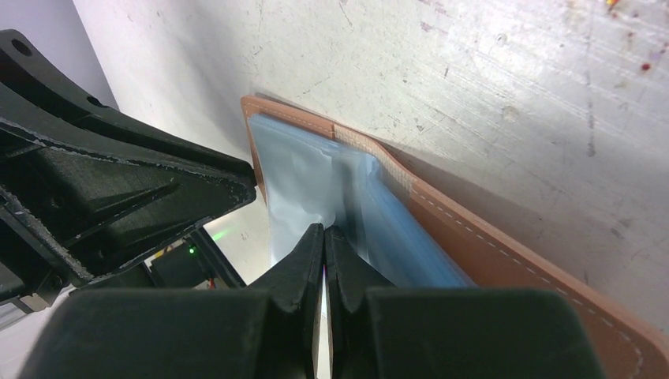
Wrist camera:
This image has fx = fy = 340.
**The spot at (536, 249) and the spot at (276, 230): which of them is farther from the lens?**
The spot at (276, 230).

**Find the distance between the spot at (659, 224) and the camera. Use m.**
~0.062 m.

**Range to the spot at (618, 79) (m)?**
~0.057 m.

